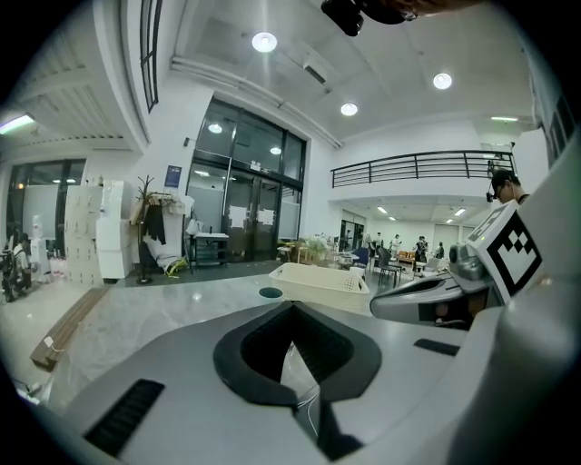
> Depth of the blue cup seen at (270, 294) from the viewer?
43.6 centimeters, roughly.
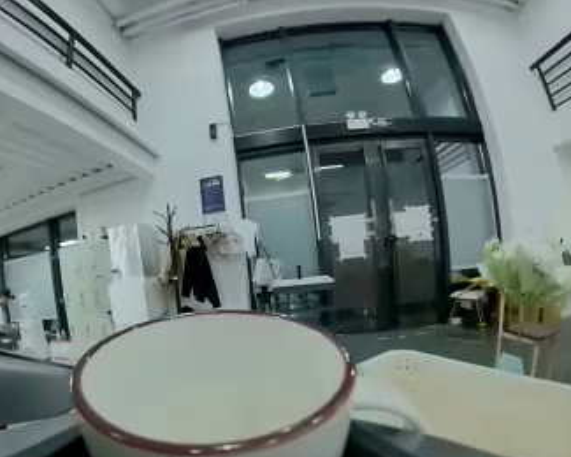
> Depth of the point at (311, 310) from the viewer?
334.9 centimeters, roughly.
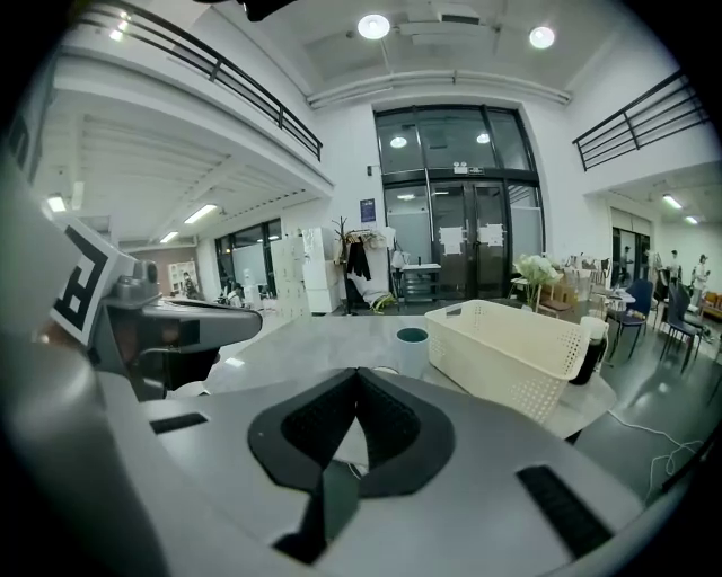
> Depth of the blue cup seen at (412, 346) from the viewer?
35.5 centimeters, roughly.
